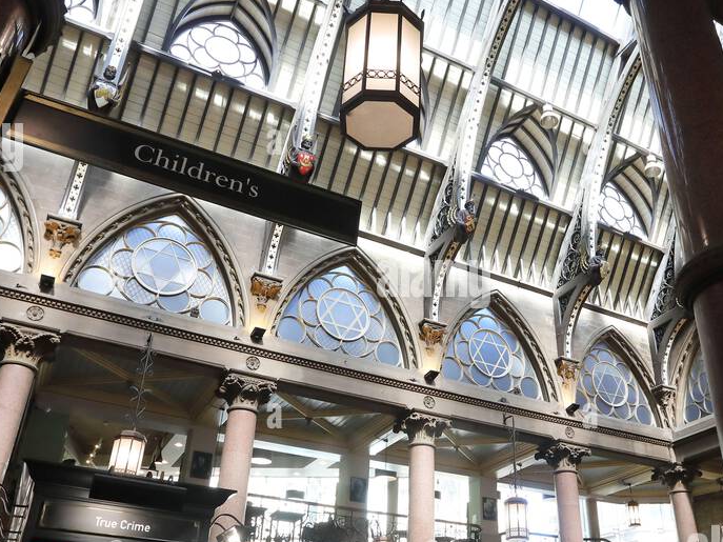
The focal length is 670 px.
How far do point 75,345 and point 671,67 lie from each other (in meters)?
9.55

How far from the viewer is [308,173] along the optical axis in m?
11.9

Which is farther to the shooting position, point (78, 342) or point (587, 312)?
point (587, 312)

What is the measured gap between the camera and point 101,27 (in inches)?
488

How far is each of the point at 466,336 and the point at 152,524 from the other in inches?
333

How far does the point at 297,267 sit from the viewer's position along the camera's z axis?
12.6 m

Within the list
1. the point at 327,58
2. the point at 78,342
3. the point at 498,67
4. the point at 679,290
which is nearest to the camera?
the point at 679,290

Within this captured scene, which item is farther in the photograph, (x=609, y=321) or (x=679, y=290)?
(x=609, y=321)

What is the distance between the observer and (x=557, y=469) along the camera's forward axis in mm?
13006

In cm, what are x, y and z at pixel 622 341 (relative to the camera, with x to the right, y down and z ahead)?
(618, 166, 1528)

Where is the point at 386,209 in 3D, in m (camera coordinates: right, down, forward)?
(0.57, -1.22, 14.04)

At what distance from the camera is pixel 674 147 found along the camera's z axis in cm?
356

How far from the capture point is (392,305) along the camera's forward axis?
13.2 meters

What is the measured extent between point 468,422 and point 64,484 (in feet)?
26.1

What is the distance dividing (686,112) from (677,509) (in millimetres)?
12777

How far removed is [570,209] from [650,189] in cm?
273

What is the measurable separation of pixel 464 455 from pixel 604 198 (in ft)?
24.5

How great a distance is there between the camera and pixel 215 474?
48.8 ft

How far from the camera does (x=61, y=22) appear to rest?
7.96ft

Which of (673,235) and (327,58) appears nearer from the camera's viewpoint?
(327,58)

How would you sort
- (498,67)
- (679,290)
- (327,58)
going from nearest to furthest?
(679,290) → (327,58) → (498,67)

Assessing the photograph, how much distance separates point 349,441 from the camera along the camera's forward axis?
54.6ft

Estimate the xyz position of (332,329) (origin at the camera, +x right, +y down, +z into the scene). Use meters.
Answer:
(-0.50, 1.11, 12.54)
